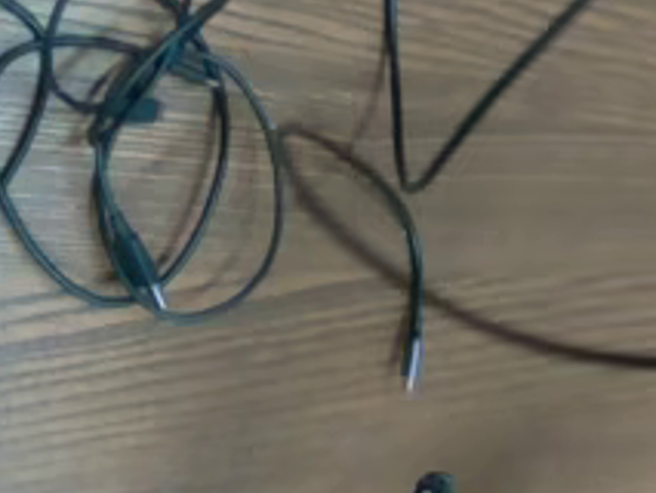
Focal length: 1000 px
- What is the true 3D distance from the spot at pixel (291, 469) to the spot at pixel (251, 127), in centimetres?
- Roughly 18.7 centimetres
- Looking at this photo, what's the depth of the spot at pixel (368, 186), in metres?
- Roughly 0.550 metres
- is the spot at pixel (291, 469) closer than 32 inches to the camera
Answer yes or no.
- Yes
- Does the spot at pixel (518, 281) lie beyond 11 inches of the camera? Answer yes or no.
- Yes
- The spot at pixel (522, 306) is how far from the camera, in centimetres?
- Roughly 62.8 centimetres
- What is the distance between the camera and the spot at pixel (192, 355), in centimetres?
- Roughly 50.5 centimetres
